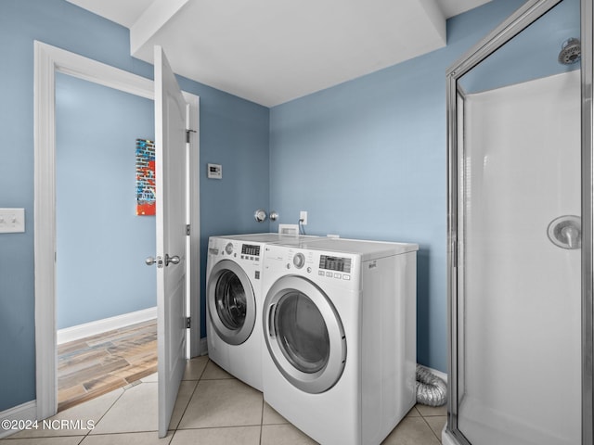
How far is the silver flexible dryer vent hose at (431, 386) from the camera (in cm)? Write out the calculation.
Opposite edges: (429, 368), (429, 406)
Actual size ≈ 22.3 cm
Size in the image = 406 - 368 = 38 px
Focal length ≈ 280 px
Distance from the camera = focal length · actual size / size in the image = 280 · 22.3 / 38 = 164.3 cm
